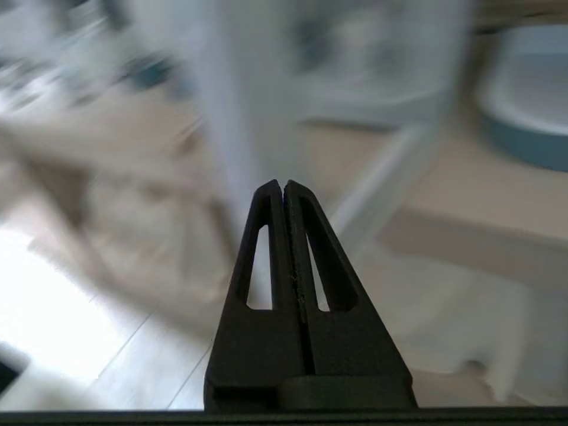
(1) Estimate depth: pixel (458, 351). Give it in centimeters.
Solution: 82.1 cm
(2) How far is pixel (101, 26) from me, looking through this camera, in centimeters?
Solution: 101.9 cm
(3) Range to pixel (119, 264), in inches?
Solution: 52.0 in
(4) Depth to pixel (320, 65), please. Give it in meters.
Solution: 0.743 m
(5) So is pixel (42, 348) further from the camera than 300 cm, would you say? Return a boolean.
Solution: false
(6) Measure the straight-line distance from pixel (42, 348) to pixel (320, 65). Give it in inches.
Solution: 62.9 in
